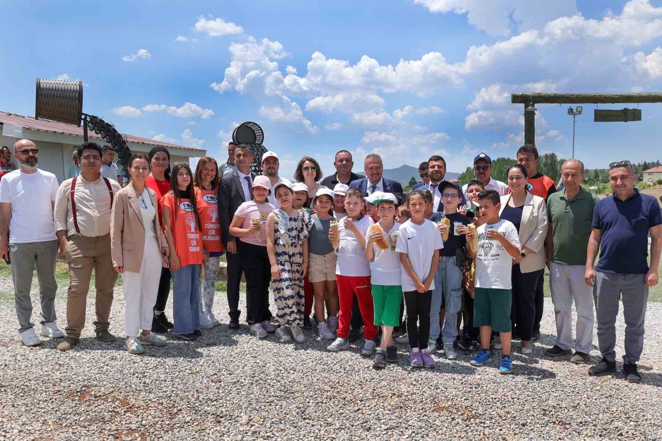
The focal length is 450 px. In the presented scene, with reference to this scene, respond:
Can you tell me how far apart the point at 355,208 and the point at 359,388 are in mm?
1796

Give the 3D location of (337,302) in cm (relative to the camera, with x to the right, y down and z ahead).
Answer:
(8, 99, 541)

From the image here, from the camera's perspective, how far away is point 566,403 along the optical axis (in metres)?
3.75

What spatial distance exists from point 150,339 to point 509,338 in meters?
3.83

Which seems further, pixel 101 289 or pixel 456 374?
pixel 101 289

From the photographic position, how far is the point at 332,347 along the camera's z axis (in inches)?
193

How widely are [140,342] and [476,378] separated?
3.58 meters

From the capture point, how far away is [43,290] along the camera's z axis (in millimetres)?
5172

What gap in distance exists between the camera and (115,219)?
4.59 m

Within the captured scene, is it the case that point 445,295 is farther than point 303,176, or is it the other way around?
point 303,176

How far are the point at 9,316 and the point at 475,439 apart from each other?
6.57m

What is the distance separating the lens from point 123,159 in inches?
452

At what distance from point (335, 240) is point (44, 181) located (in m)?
3.39

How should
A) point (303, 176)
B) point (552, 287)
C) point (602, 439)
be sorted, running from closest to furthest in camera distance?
point (602, 439), point (552, 287), point (303, 176)

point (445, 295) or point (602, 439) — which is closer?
point (602, 439)

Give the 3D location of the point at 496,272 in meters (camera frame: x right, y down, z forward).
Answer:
(1.65, 0.52, 4.46)

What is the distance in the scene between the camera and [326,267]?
520 centimetres

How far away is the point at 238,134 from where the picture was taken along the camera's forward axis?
8.33 meters

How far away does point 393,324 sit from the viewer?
4.48 meters

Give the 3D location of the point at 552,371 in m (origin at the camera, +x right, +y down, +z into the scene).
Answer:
(2.22, 1.52, 4.49)

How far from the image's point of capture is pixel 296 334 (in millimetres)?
5215

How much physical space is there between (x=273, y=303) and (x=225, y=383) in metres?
3.57

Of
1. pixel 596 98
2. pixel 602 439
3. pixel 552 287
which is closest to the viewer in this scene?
pixel 602 439
